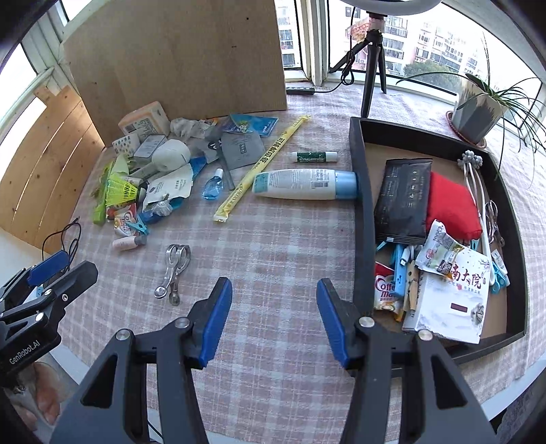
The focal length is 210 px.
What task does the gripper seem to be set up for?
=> Sorting assorted items into a bin
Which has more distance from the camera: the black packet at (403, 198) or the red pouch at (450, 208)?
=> The black packet.
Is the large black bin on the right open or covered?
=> It is open, with no lid over its contents.
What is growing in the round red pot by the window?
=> The pot by the window isn't red; it is grey, and a plant with long, thin green leaves grows in it.
